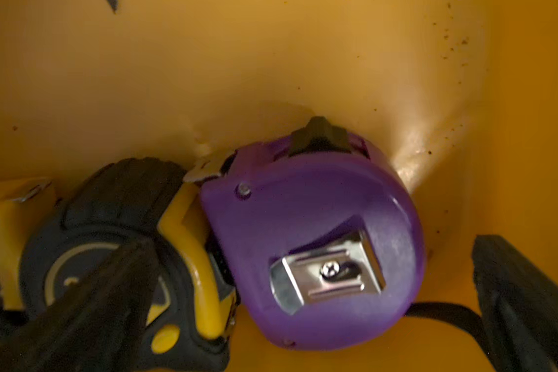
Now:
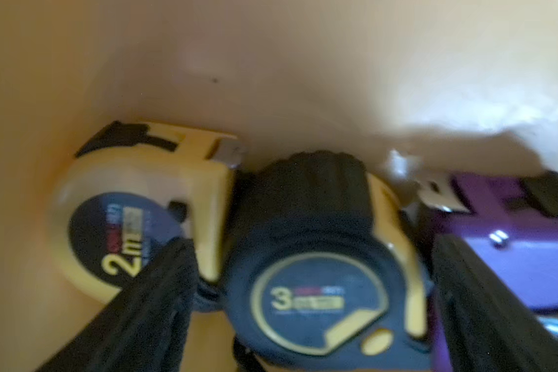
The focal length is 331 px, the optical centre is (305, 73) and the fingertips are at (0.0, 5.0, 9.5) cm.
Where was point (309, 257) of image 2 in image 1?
[78, 252]
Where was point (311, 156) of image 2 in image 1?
[106, 167]
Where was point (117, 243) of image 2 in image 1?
out of view
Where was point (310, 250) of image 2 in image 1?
[75, 247]
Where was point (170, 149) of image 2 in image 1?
out of view
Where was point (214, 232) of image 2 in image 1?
[15, 263]
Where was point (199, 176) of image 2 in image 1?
out of view
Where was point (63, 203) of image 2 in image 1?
out of view
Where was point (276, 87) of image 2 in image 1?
[68, 119]
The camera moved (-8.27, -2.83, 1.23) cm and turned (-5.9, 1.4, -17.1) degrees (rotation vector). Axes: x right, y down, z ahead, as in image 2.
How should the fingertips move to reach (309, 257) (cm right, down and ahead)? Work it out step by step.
Match in image 1: (78, 252)
Lens distortion: small
With the camera's turn undone = (78, 252) rotated by (5.9, -1.4, 17.1) degrees = (38, 141)
Shift in x = 38 − 309 = -271 px
Pixels from centre = 38 − 305 = -267 px
Depth = (focal length × move right − pixels from centre × move ahead) ÷ shift = (331 × (-8.27) − (-267) × 1.23) ÷ (-271) = (-2737.37 − (-328.41)) ÷ (-271) = -2408.96 ÷ (-271) = 8.9 cm
Right of the camera ≈ 0.1 cm
Down from the camera ≈ 4.6 cm
From the fingertips = (right, down, depth) − fingertips = (0.1, 4.6, 8.9) − (0.0, 5.0, 9.5) = (0.1, -0.4, -0.6) cm
Between the fingers? yes
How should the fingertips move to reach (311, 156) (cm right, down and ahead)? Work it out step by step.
Match in image 1: (106, 167)
Lens distortion: small
With the camera's turn undone = (106, 167) rotated by (5.9, -1.4, 17.1) degrees = (84, 69)
Shift in x = 84 − 311 = -227 px
Pixels from centre = 84 − 305 = -221 px
Depth = (focal length × move right − pixels from centre × move ahead) ÷ shift = (331 × (-8.27) − (-221) × 1.23) ÷ (-227) = (-2737.37 − (-271.83)) ÷ (-227) = -2465.54 ÷ (-227) = 10.9 cm
Right of the camera = (x − centre x) × depth ÷ focal length = (311 − 305) × 10.9 ÷ 331 = 0.2 cm
Down from the camera = (y − centre y) × depth ÷ focal length = (156 − 73) × 10.9 ÷ 331 = 2.7 cm
From the fingertips = (right, down, depth) − fingertips = (0.2, 2.7, 10.9) − (0.0, 5.0, 9.5) = (0.2, -2.3, 1.4) cm
Between the fingers? no
